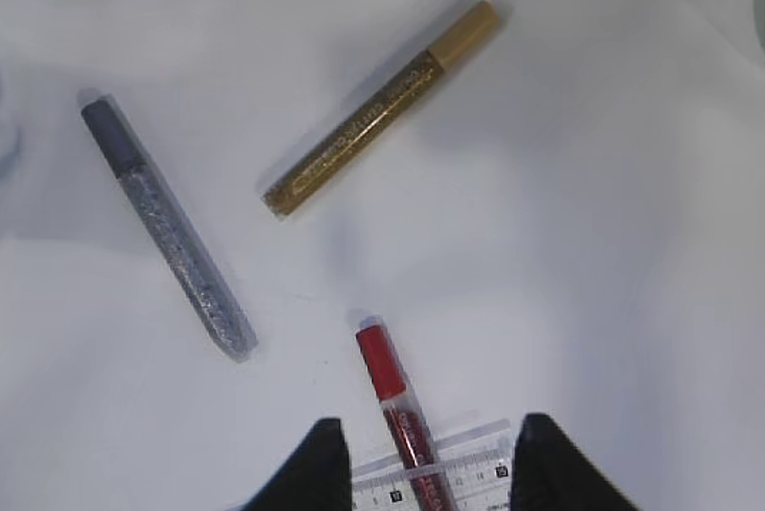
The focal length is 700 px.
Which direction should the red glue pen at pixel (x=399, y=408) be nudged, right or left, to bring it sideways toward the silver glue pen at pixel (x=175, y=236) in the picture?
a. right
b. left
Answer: b.
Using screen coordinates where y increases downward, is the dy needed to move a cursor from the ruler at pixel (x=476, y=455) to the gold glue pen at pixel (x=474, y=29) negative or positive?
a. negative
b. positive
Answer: a.
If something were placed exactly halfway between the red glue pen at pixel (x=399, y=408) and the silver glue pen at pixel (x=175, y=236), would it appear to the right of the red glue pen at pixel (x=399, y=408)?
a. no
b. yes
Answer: a.
